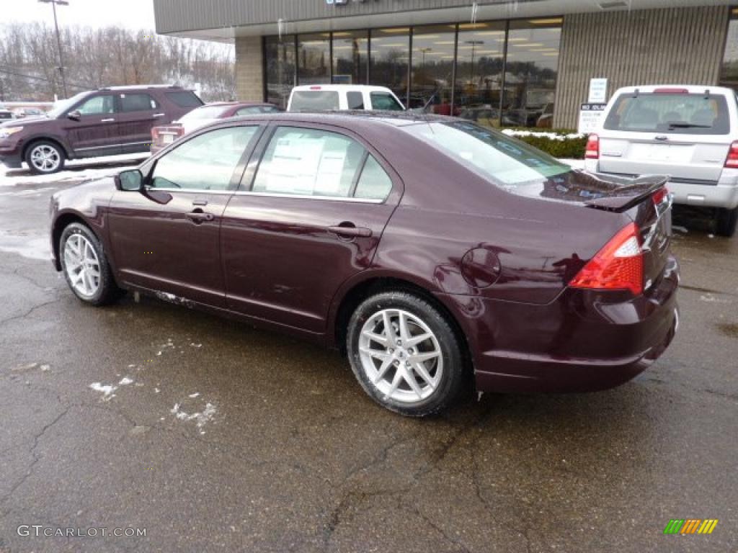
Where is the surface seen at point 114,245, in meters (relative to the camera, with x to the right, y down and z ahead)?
(-1.85, -0.23, 4.35)

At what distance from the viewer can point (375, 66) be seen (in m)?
17.4

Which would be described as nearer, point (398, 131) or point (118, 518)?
point (118, 518)

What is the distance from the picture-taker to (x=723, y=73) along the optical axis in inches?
511

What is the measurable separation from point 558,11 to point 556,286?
13.3 m

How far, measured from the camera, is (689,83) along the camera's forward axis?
13.4 metres

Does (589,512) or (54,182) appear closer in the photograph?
(589,512)

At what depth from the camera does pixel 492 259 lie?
2691 millimetres

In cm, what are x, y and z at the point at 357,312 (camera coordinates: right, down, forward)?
(-6, 19, 314)

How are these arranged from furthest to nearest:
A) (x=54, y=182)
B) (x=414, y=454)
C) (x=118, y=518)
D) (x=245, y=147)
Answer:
(x=54, y=182)
(x=245, y=147)
(x=414, y=454)
(x=118, y=518)

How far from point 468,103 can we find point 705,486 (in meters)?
14.8

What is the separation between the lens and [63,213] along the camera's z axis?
15.4 ft

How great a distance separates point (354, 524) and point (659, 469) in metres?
1.40

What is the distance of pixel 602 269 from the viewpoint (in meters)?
2.53

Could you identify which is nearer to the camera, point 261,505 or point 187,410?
point 261,505

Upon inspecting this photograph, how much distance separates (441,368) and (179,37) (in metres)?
20.3

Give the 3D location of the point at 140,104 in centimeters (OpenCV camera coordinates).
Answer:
(-531, -401, 1384)

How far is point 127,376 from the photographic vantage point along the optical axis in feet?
11.8

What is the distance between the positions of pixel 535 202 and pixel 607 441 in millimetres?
1221

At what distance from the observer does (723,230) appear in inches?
285

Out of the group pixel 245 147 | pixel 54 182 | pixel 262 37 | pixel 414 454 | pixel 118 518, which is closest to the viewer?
pixel 118 518

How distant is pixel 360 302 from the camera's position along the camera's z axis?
3225 millimetres

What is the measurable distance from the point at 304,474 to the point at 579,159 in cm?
1146
